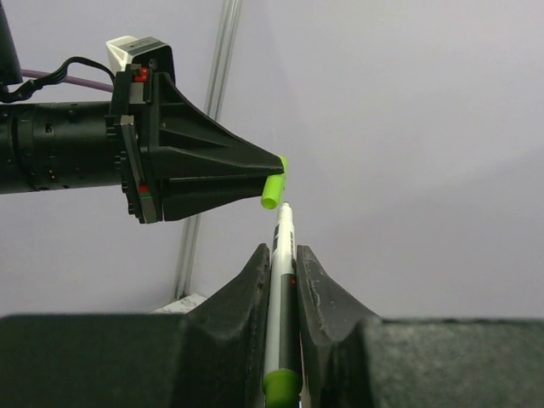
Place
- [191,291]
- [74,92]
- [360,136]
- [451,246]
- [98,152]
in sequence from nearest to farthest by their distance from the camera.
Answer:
[98,152] → [74,92] → [451,246] → [360,136] → [191,291]

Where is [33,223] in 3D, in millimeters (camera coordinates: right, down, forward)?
(-406, 33, 638)

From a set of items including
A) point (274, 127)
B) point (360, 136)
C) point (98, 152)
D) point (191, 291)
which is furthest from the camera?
point (191, 291)

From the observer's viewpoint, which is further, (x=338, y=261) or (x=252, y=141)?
(x=252, y=141)

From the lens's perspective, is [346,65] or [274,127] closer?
[346,65]

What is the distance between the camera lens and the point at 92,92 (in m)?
0.66

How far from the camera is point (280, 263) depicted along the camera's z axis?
13.3 cm

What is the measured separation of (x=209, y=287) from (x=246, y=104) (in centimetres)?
49.4

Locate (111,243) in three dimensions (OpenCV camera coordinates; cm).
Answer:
(-34.2, 8.5, 79.5)

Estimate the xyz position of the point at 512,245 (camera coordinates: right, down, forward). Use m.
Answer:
(0.448, 0.077, 0.659)

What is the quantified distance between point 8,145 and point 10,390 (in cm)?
23.7

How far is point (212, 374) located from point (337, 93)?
0.80 m

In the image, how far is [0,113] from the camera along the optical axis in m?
0.23

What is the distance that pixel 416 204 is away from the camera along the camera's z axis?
0.73 m

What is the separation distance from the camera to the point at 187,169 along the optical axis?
0.23m

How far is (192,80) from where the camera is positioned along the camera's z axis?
2.842ft

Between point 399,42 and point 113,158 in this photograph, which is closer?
point 113,158

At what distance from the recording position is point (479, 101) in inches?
26.29

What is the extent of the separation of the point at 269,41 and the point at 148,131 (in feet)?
2.37

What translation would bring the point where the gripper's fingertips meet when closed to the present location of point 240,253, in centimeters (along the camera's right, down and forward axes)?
(-8.6, 10.8, 79.8)

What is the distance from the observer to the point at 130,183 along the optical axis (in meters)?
0.23

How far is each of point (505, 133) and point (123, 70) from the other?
2.150ft

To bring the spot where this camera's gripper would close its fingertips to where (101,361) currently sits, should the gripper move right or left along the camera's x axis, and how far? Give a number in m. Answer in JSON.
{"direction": "left", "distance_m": 0.020}

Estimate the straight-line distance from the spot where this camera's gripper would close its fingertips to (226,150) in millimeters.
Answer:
113

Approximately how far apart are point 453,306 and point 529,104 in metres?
0.40

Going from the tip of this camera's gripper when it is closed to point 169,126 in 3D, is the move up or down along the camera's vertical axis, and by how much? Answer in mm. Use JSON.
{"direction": "up", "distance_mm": 72}

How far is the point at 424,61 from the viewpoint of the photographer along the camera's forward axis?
2.321 ft
